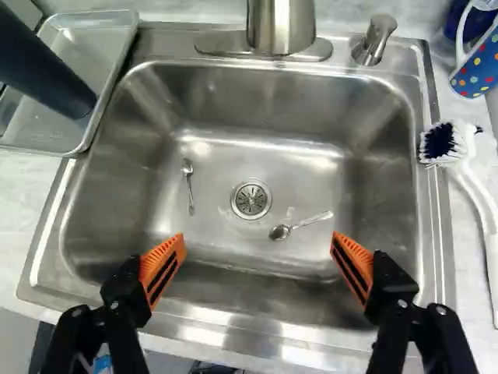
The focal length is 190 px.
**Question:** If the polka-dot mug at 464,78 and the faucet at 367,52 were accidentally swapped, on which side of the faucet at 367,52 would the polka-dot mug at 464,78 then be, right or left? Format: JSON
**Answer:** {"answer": "left"}

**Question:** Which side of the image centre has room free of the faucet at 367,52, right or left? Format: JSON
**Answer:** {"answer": "left"}

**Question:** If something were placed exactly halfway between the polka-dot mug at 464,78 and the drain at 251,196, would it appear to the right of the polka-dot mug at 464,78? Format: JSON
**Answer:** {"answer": "no"}

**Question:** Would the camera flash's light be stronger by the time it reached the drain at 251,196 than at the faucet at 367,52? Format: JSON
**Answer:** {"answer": "no"}

